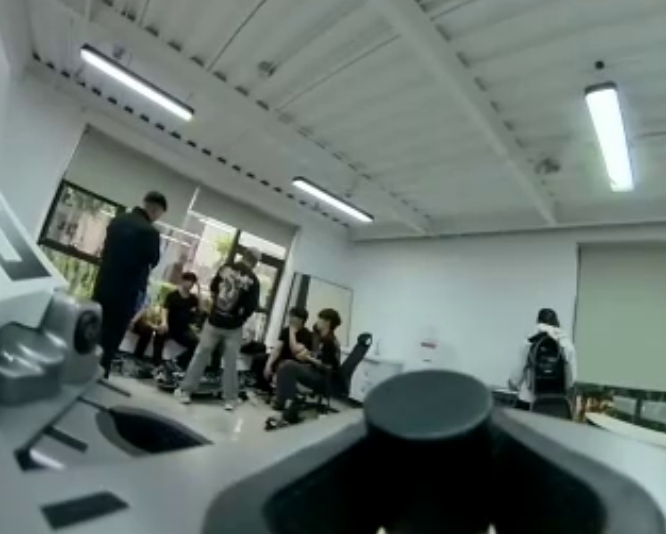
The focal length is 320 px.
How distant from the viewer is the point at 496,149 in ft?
7.175

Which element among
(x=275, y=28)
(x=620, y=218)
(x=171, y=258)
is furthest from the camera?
(x=171, y=258)

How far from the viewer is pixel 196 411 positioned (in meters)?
2.900

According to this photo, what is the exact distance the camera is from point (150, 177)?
175.54 inches

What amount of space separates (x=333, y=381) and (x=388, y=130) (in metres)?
2.716

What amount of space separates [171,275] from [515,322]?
15.300ft

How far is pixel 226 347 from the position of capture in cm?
352.1

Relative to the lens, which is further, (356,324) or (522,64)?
(356,324)

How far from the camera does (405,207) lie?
13.447 ft

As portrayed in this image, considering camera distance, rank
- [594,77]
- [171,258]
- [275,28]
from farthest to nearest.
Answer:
[171,258] > [275,28] > [594,77]

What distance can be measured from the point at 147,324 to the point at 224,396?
1351 mm

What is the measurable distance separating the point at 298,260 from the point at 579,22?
4767 millimetres

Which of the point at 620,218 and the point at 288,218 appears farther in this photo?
the point at 288,218

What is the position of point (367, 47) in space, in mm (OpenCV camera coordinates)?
(147, -1474, 1923)

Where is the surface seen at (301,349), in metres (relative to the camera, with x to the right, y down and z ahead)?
(-0.383, 0.946, 3.782)

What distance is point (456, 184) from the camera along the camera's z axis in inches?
128.75

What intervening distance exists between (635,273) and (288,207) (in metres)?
4.886

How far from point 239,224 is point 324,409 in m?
3.002

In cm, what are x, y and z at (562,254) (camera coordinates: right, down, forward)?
(260.1, -12.3, 304.2)

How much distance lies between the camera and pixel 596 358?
8.343 ft

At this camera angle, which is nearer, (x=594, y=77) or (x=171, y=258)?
(x=594, y=77)

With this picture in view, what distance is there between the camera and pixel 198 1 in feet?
6.291

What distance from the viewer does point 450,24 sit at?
4.962ft
